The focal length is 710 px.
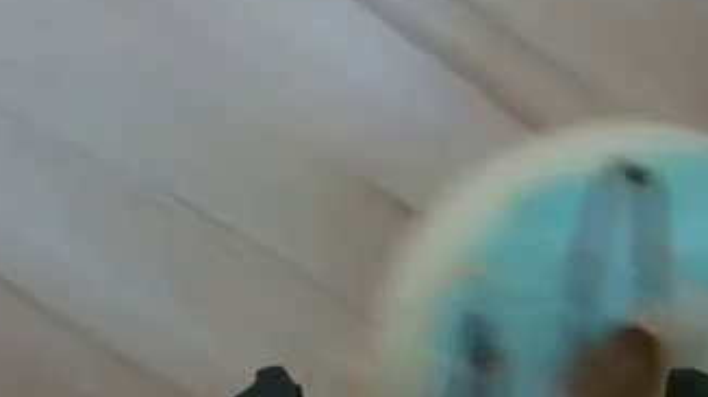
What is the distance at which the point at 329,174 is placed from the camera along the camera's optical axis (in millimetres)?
129

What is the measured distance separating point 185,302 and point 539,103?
0.073 m

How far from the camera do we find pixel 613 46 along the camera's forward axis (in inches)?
4.97

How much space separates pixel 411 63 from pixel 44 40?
0.064m

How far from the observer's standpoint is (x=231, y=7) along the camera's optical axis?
5.13 inches

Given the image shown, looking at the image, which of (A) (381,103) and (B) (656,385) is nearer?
(B) (656,385)

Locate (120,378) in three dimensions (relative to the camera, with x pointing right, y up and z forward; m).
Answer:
(-0.042, -0.033, 0.130)

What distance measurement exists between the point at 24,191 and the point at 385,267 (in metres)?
0.065

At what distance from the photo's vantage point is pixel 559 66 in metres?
0.127

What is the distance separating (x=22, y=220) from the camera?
0.131m

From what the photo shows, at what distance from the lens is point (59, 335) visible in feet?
0.429

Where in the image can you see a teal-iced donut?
(635,376)

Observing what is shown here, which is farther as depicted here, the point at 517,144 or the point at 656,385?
the point at 517,144

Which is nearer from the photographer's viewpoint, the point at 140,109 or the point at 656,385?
the point at 656,385

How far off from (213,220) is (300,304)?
0.071 feet

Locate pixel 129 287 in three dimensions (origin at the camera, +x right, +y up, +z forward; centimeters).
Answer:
(-4.0, -1.6, 13.0)

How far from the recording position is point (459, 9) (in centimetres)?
12.8

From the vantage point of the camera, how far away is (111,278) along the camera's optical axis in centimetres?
13.0
